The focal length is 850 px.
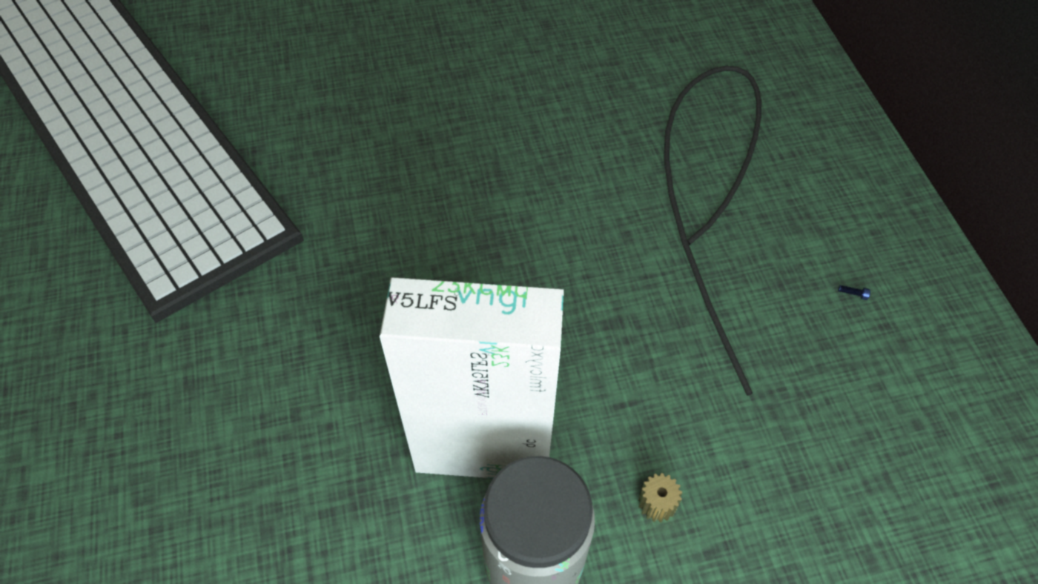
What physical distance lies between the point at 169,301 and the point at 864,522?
528 millimetres

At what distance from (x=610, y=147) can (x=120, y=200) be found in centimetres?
41.8

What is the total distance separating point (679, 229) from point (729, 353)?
0.119 metres

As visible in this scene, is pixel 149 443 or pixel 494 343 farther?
pixel 149 443

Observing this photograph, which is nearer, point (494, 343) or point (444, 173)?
point (494, 343)

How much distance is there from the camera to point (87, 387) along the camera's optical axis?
2.051ft

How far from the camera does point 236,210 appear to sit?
69.3 cm

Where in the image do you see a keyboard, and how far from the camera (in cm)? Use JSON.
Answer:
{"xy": [139, 151], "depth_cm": 72.6}

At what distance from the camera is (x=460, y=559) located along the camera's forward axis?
56.1 cm

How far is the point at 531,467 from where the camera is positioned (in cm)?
47.8

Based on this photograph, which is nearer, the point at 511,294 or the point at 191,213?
the point at 511,294

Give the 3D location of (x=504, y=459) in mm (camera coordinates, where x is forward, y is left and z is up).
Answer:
(558, 9, -110)

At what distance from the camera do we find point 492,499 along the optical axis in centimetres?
46.8

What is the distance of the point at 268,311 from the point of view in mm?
662

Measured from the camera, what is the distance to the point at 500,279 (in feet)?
2.229

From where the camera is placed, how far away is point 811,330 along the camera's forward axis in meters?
0.656

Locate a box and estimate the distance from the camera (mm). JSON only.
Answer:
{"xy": [473, 371], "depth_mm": 454}

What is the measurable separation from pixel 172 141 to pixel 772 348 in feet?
1.737

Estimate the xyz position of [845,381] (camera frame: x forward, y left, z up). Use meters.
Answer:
(0.633, -0.244, -0.067)
